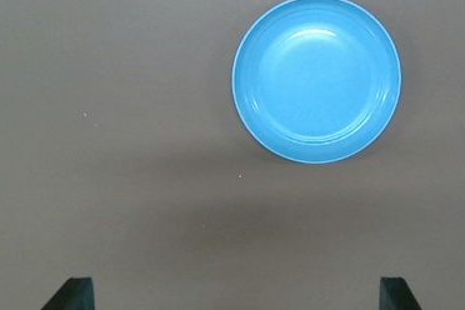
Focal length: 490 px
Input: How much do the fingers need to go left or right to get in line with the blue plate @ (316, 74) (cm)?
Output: Right by 6.7 cm.
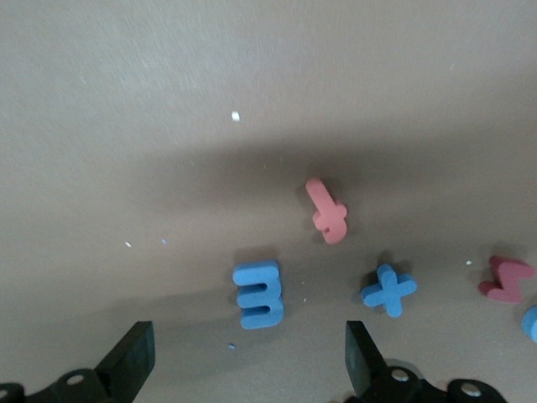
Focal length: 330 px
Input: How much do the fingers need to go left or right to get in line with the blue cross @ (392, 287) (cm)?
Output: Right by 7.6 cm.
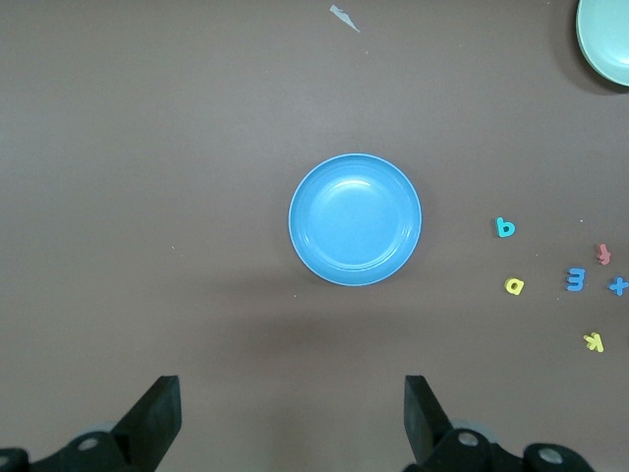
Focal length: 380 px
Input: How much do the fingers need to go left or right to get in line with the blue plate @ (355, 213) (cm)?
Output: Right by 6.7 cm.
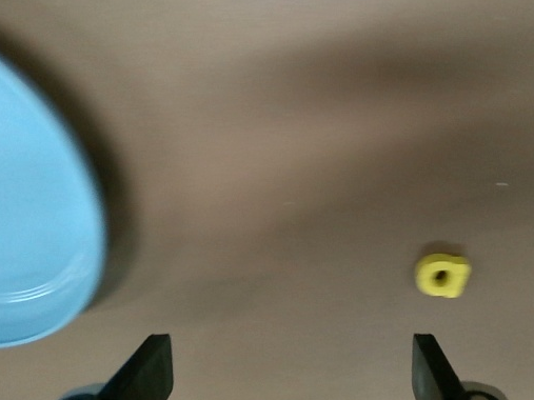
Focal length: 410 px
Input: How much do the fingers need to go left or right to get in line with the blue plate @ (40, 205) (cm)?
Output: Left by 13.9 cm.
